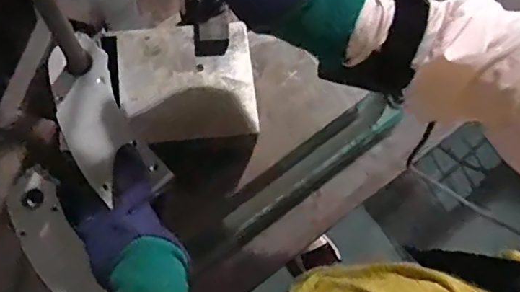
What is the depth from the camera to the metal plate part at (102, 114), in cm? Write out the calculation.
Opposite edges: (77, 33), (161, 189)
Real size parallel to the image plane ≈ 16.2 cm
Size in pixels = √((161 − 77)² + (189 − 33)²) = 177 px
Focal length ≈ 540 px
Distance = focal length × real size / size in pixels = 540 × 16.2 / 177 = 49.4 cm
